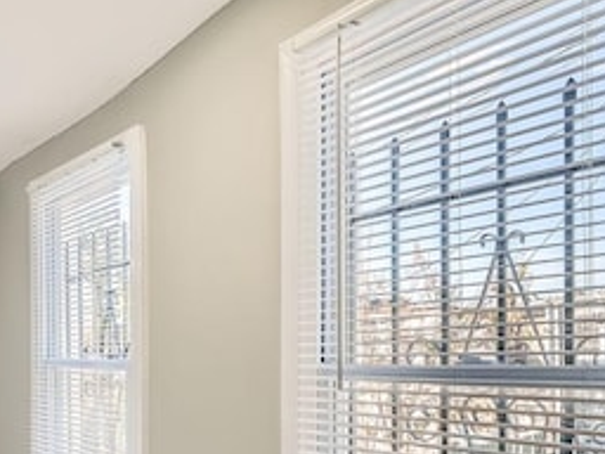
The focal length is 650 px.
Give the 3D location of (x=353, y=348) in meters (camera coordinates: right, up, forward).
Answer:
(0.11, -0.28, 1.41)

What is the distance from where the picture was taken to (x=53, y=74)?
232cm

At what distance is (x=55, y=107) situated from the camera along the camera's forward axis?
2582 millimetres

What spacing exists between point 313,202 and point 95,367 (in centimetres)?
130

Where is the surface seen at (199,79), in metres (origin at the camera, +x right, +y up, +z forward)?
(-0.31, 0.41, 1.99)

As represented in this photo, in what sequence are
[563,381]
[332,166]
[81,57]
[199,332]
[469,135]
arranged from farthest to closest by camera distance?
[81,57] → [199,332] → [332,166] → [469,135] → [563,381]

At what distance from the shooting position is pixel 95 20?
1.99 m

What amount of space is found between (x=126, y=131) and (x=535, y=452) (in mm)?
1739

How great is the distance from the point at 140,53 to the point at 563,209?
1505mm

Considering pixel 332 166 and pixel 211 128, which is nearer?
pixel 332 166

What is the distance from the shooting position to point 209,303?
5.99ft

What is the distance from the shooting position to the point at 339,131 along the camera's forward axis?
1.52 meters

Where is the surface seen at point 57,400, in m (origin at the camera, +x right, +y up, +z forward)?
(-1.04, -0.74, 2.62)

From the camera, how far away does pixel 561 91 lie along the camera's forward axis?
3.74ft

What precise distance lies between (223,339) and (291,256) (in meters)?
0.36

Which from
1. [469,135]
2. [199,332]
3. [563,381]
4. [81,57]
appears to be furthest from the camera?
[81,57]

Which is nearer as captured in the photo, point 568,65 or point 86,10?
point 568,65

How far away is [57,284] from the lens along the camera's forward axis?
2729 mm

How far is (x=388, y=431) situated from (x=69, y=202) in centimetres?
185

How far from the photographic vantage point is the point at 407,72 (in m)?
1.40

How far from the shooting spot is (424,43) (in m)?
1.37

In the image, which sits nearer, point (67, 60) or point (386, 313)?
point (386, 313)

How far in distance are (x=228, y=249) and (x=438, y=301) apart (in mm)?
709
